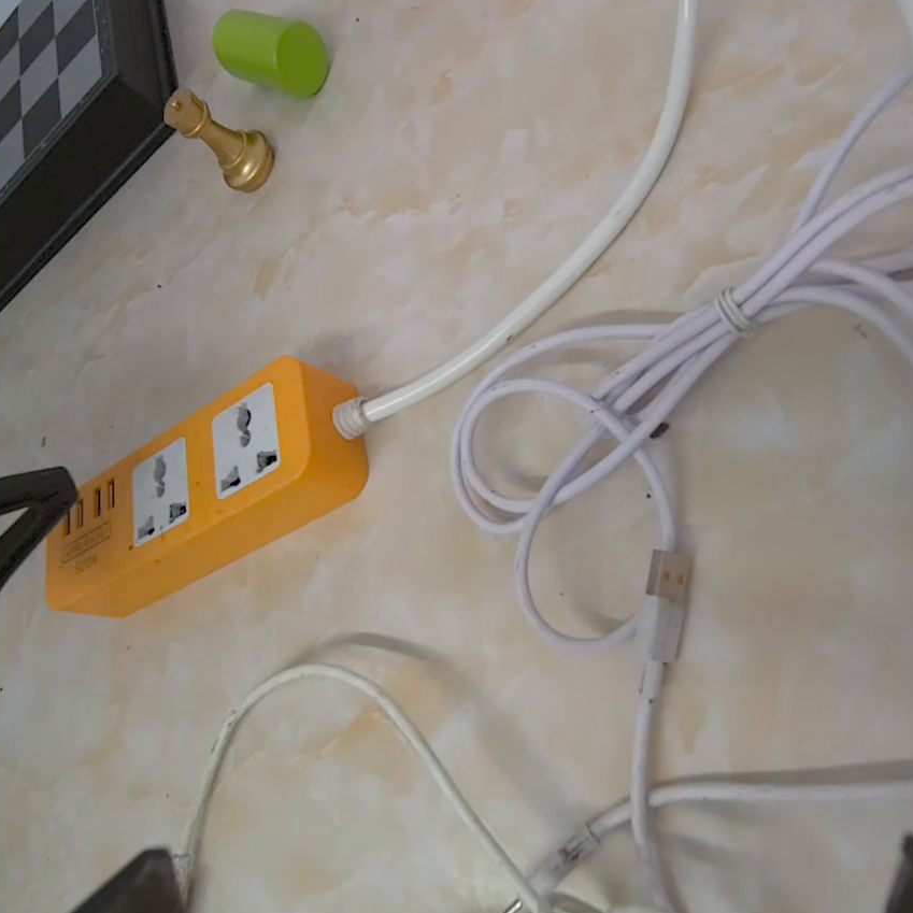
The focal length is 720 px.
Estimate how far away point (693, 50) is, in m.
0.246
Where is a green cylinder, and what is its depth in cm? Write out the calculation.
Location: (273, 52)
Edge pixels: (214, 33), (328, 68)
Span in pixels = sqrt((328 - 214)^2 + (68 - 33)^2) = 119 px
Real span: about 5.7 cm
Depth = focal length * real span / span in pixels = 720 * 5.7 / 119 = 34.5 cm
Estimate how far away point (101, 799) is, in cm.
31.3
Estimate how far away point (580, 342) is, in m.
0.246
